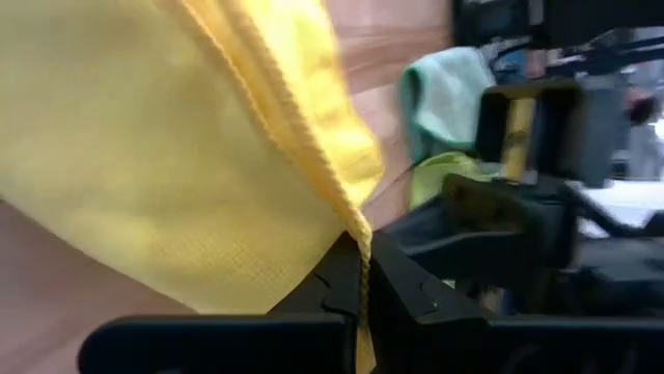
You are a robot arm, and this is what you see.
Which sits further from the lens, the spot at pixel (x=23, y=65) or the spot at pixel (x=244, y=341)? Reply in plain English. As for the spot at pixel (x=244, y=341) and the spot at pixel (x=23, y=65), the farther away is the spot at pixel (x=23, y=65).
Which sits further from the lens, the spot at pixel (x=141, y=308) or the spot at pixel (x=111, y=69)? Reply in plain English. As for the spot at pixel (x=111, y=69) and the spot at pixel (x=141, y=308), the farther away is the spot at pixel (x=141, y=308).
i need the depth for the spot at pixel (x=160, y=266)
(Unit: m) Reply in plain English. The image puts the spot at pixel (x=160, y=266) at a depth of 0.130 metres.
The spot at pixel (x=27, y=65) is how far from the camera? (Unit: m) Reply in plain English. From the lens, the spot at pixel (x=27, y=65) is about 0.111 metres away.
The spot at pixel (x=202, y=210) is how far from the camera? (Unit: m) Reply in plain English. The camera sees the spot at pixel (x=202, y=210) at a depth of 0.131 metres.
